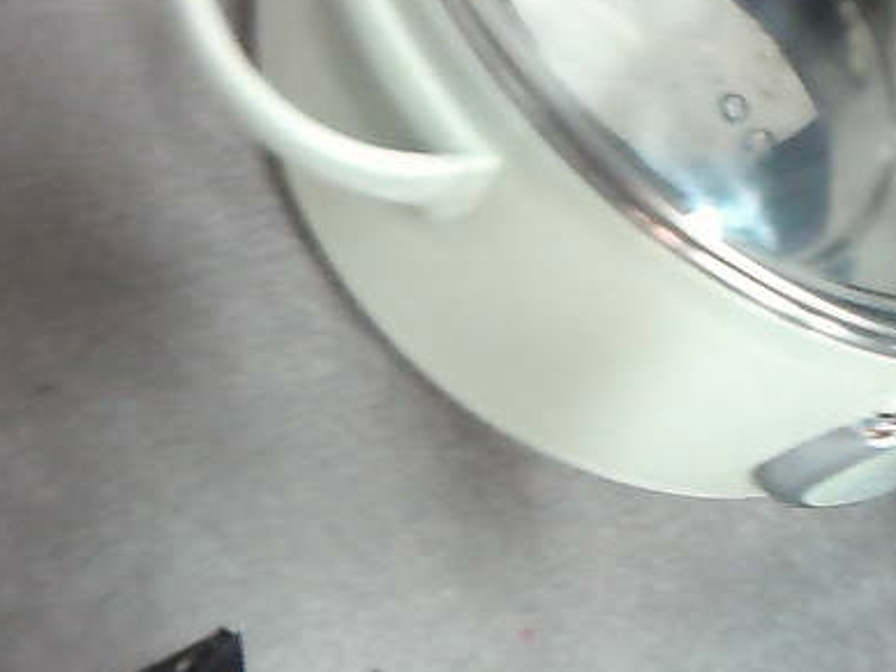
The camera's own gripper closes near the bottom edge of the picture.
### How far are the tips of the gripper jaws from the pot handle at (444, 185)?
approx 4 inches

